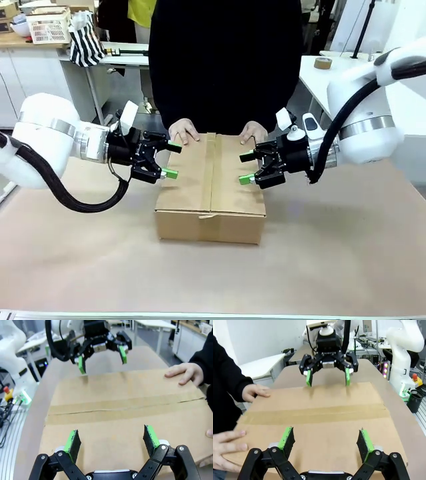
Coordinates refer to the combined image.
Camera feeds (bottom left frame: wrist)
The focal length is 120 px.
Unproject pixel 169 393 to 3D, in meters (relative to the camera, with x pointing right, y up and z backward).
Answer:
(0.133, 0.022, -0.232)

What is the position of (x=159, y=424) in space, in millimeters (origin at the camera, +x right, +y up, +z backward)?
(88, -35, -185)

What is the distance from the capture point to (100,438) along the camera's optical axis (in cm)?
17.9

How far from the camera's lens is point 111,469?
14.5 centimetres

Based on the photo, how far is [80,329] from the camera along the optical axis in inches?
12.36

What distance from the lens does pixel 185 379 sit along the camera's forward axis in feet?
0.81

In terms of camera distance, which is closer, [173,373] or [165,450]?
[165,450]

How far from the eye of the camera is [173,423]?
0.597 feet

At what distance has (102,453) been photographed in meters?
0.16

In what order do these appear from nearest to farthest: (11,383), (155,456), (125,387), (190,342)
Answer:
1. (155,456)
2. (125,387)
3. (190,342)
4. (11,383)

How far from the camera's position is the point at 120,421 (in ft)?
0.65

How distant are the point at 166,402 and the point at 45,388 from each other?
448mm

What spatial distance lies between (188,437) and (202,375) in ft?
0.71

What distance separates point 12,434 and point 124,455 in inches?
23.63

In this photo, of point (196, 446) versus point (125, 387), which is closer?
point (196, 446)

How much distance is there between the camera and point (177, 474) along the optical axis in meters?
0.07
